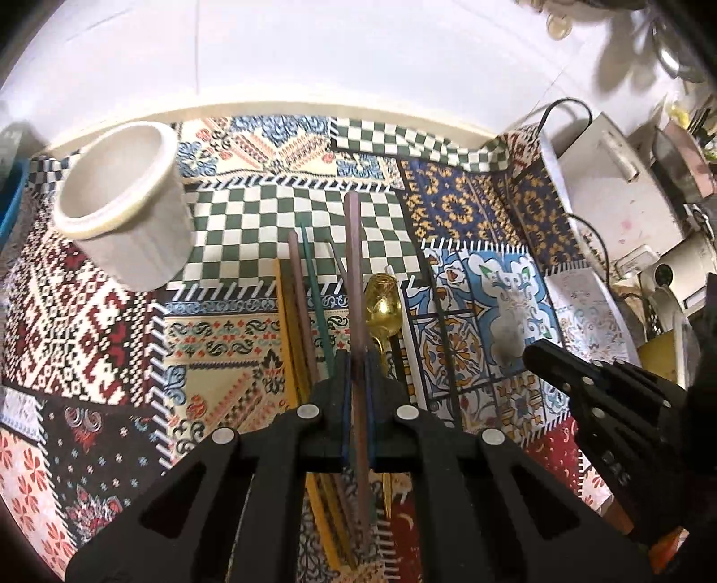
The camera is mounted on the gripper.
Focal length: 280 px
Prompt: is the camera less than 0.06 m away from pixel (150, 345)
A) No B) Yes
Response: A

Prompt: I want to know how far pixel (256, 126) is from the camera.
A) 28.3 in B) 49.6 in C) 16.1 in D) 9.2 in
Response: D

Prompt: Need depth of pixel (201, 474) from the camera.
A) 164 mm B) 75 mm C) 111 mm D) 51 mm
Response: D

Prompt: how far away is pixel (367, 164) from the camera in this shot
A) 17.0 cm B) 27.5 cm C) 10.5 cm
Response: B

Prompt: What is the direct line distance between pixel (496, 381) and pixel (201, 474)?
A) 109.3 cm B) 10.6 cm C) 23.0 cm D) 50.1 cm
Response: C

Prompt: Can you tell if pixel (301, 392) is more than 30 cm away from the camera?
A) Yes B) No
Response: B

